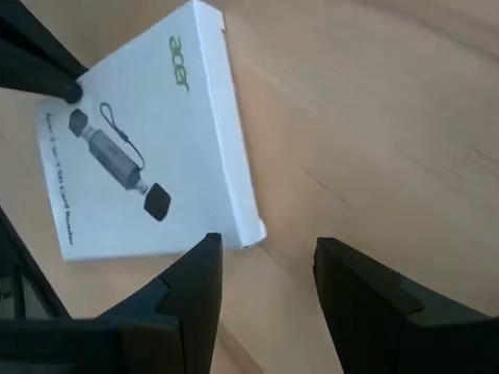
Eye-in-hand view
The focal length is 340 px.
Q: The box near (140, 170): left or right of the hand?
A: left
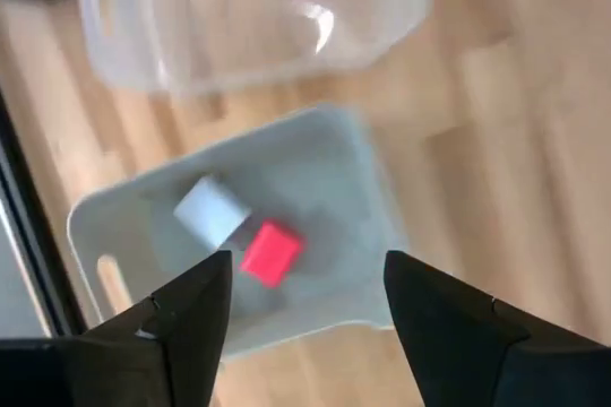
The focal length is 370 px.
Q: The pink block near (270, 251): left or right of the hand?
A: left
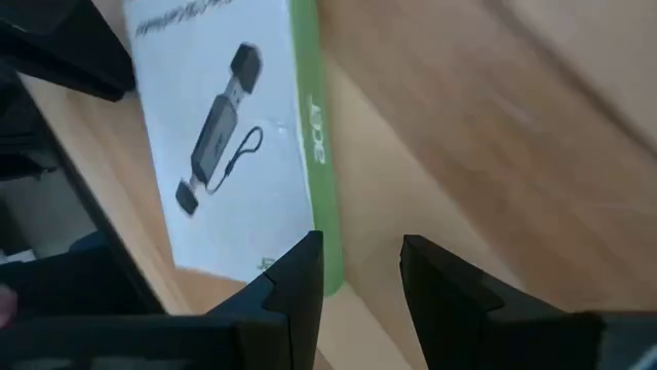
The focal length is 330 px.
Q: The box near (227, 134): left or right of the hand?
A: left
